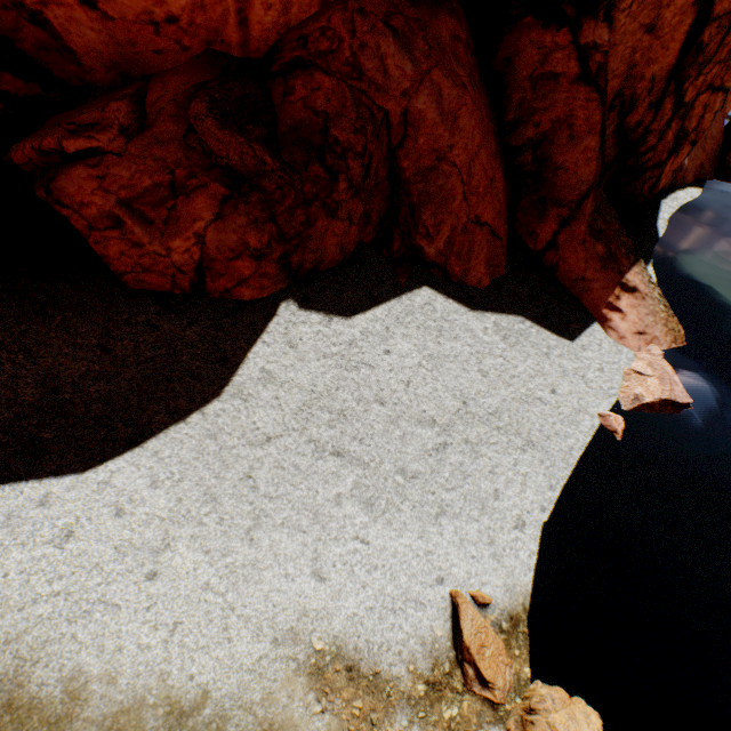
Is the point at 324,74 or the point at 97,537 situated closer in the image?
the point at 97,537

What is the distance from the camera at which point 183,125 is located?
26.3 feet

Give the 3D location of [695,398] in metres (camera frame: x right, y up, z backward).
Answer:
(10.29, -1.02, -11.41)

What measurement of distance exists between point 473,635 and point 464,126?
11.6m

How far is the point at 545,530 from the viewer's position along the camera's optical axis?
8.23 m

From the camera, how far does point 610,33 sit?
37.7ft

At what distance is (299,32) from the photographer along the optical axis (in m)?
8.98

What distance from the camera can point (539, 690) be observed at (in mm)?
6238

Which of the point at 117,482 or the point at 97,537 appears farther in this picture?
the point at 117,482

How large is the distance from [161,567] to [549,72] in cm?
1635

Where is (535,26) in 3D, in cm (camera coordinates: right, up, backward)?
(521, 1039, -1122)

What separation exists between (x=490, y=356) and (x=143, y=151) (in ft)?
30.7

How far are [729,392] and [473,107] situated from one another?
39.3 feet

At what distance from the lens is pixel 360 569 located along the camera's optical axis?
257 inches

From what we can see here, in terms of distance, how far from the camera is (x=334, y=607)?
6105mm

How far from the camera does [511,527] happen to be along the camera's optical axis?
7.98 m

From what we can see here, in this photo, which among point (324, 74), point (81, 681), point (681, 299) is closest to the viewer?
point (81, 681)

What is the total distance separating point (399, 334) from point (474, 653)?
21.0ft

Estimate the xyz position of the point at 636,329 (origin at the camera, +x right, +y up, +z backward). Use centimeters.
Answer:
(924, 123, -1245)

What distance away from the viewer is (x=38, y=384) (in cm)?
695

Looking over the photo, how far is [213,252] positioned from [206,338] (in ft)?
6.02

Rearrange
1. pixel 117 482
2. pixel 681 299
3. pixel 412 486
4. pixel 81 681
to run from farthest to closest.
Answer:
pixel 681 299 > pixel 412 486 > pixel 117 482 > pixel 81 681

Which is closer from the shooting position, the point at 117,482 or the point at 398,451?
the point at 117,482
